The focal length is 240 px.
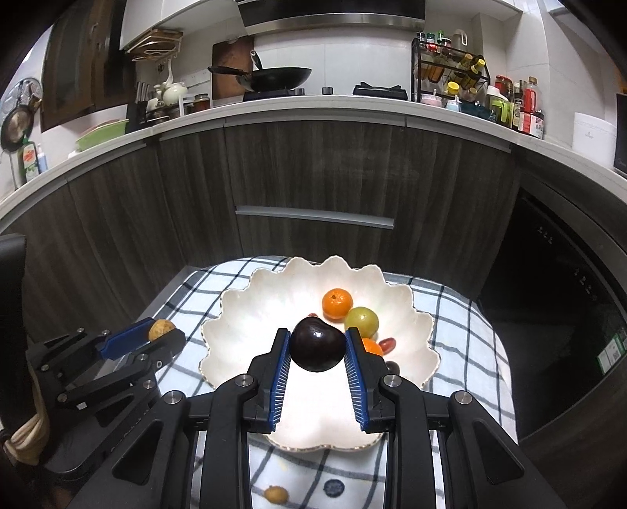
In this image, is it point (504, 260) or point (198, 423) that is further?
point (504, 260)

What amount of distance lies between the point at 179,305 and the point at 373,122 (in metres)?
0.671

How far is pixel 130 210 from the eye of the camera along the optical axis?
72.5cm

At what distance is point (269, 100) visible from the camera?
58.6cm

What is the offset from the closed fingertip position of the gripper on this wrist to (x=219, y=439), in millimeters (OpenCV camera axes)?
(-27, 9, -80)

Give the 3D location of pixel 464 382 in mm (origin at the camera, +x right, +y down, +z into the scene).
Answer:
(201, 153, 260)

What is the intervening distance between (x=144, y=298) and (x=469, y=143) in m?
1.365

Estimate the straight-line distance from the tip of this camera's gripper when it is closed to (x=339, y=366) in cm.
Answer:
19.2

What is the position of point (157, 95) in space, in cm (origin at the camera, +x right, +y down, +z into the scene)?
(-94.6, -103.3, 90.5)

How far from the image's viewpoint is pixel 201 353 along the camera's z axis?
0.310m

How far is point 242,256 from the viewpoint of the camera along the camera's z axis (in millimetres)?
1017

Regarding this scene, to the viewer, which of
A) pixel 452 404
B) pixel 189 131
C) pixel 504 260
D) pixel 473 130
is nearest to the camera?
pixel 452 404

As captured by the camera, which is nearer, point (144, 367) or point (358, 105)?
point (144, 367)

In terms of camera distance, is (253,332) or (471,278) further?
(471,278)

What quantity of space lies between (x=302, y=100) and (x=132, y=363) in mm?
722

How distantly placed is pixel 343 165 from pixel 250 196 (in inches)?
13.96

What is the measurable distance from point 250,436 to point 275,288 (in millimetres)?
219

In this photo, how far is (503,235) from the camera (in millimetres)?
636

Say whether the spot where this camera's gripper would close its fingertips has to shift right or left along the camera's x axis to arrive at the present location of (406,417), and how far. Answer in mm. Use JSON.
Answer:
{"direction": "right", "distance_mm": 25}

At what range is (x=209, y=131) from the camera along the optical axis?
0.698 metres

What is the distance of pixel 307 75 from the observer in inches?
30.44

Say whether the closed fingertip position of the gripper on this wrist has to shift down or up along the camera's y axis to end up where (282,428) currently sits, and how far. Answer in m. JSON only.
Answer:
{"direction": "down", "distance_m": 0.130}

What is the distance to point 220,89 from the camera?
1.021m

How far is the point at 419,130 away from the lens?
56.8 centimetres

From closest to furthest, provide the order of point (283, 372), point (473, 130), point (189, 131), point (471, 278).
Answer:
point (283, 372) → point (473, 130) → point (189, 131) → point (471, 278)

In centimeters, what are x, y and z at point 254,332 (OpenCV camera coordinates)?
(-9.1, 9.0, 33.2)

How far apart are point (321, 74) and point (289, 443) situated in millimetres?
1366
